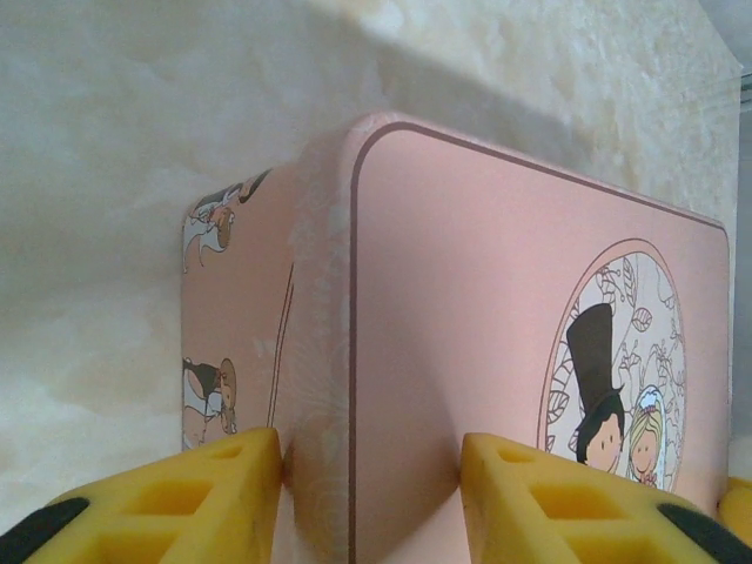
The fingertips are 7.5 cm off the counter.
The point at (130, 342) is 0.0 cm above the counter.
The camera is 14.6 cm above the counter.
